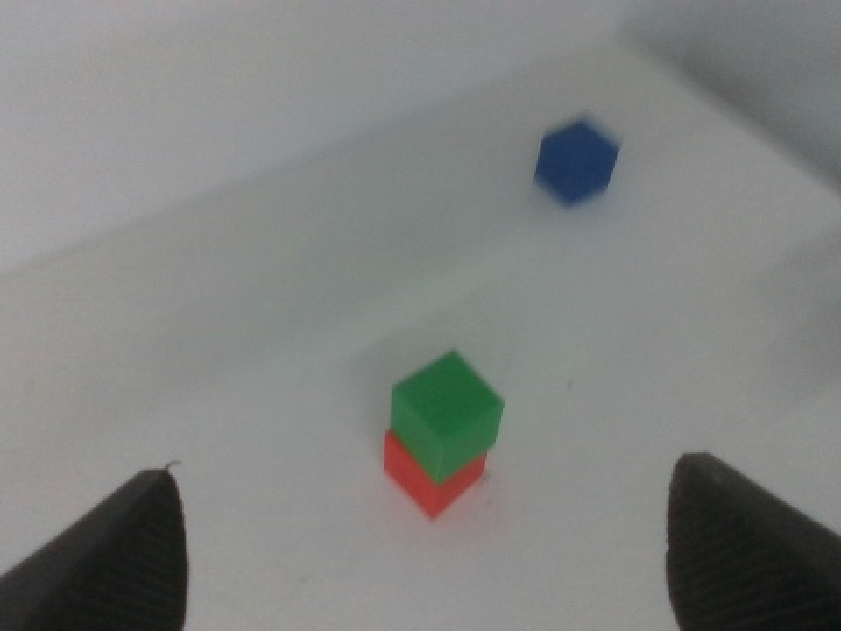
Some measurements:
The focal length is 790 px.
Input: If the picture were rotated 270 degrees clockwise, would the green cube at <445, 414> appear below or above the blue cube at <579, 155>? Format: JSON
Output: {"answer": "below"}
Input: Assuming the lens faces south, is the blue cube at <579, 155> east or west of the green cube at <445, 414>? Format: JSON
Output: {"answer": "west"}
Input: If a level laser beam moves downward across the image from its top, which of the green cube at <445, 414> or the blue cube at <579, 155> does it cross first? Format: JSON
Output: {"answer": "the blue cube"}
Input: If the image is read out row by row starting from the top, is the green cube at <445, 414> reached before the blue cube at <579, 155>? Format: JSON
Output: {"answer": "no"}
